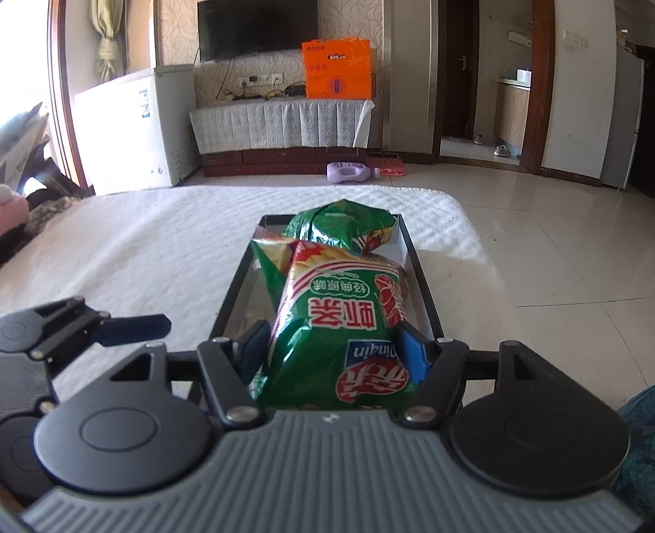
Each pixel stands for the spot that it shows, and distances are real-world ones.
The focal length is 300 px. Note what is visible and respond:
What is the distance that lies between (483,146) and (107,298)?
3444mm

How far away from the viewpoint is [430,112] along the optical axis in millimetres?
2031

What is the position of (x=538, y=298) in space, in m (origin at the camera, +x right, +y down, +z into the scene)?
(0.772, 0.178, 0.937)

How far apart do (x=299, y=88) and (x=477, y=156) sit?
170.8 cm

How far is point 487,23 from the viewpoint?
7.933 ft

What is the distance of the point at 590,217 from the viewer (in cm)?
151.1

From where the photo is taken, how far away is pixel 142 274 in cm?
34.1

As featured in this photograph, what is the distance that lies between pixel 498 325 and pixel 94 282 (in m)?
0.50

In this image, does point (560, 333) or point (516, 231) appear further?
point (516, 231)

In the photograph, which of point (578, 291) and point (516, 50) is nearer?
point (578, 291)

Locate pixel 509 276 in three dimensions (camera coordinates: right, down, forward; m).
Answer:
(0.702, 0.102, 1.060)

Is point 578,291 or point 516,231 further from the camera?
point 516,231

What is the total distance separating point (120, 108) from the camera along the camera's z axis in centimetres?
153.4

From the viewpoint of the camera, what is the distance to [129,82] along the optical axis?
143.2 centimetres

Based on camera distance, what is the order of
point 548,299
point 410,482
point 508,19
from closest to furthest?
point 410,482 < point 548,299 < point 508,19

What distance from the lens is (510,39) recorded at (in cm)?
246.6

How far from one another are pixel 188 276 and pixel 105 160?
2.24 m

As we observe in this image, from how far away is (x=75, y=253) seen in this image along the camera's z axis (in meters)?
0.39

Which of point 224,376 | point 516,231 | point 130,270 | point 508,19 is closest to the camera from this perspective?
point 224,376

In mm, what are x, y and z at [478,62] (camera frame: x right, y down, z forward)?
(1689, -2200, 2724)

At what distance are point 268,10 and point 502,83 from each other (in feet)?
8.68

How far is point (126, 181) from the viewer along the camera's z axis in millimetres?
1859

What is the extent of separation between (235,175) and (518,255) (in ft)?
6.06
